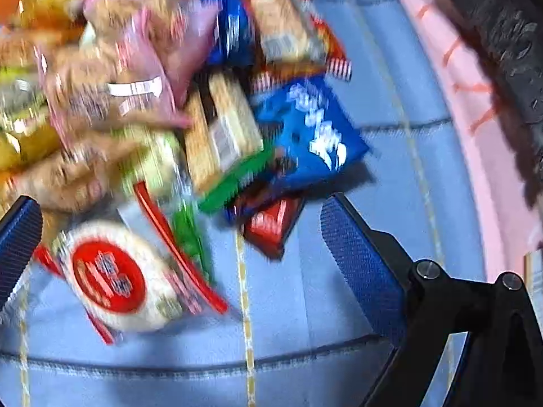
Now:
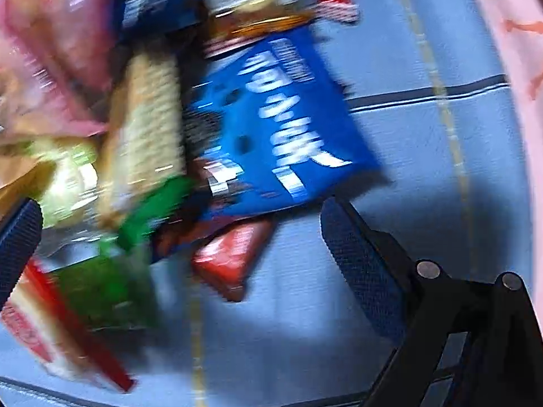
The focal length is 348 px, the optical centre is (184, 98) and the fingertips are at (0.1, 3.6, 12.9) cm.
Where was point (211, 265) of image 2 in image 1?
[260, 230]
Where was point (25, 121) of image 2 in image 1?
[140, 110]
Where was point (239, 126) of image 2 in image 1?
[292, 128]
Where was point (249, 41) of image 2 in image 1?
[280, 84]
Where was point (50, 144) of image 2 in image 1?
[144, 131]
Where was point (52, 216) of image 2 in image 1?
[147, 184]
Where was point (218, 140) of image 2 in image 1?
[280, 135]
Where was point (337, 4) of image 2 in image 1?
[337, 66]
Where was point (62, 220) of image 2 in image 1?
[155, 188]
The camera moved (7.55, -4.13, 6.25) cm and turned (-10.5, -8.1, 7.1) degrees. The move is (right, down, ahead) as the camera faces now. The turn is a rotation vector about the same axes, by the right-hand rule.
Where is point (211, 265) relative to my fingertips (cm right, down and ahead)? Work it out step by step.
In image 1: (260, 230)
Lens distortion: noticeable, but triangulation still works here
Corrected for the turn = (260, 230) rotated by (10.5, 8.1, -7.1) degrees = (320, 152)
Disparity in y = 152 − 265 = -113 px
Pixels from centre = 152 − 98 = 54 px
Depth = (focal length × move down − pixels from centre × move ahead) / disparity = (348 × (-4.13) − 54 × 6.25) / (-113) = (-1437.24 − 337.5) / (-113) = -1774.74 / (-113) = 15.7 cm
Right of the camera ≈ 1.4 cm
Down from the camera ≈ 8.2 cm
From the fingertips = (right, down, depth) − fingertips = (1.4, 8.2, 15.7) − (0.1, 3.6, 12.9) = (1.3, 4.6, 2.8) cm
Would closing now pinch that exact spot? no
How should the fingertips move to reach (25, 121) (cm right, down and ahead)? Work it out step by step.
In image 1: (140, 110)
Lens distortion: too large to triangulate
Estimated depth ≈ 15.1 cm
Right of the camera ≈ -7.5 cm
Down from the camera ≈ 1.1 cm
From the fingertips = (right, down, depth) − fingertips = (-7.5, 1.1, 15.1) − (0.1, 3.6, 12.9) = (-7.6, -2.5, 2.2) cm
Would closing now pinch that exact spot? no
